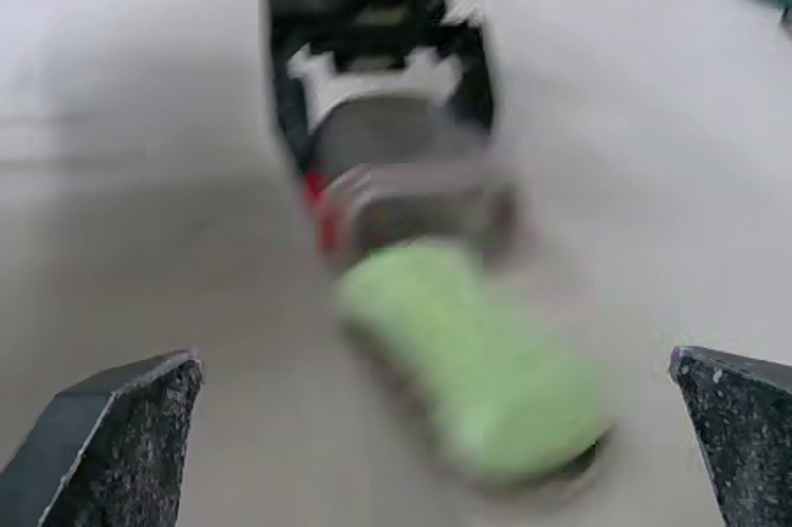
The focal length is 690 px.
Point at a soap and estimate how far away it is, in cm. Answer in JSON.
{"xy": [478, 368], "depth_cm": 18.7}
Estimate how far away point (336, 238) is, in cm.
23.2
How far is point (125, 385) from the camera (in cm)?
7.8
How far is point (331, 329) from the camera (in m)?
0.235
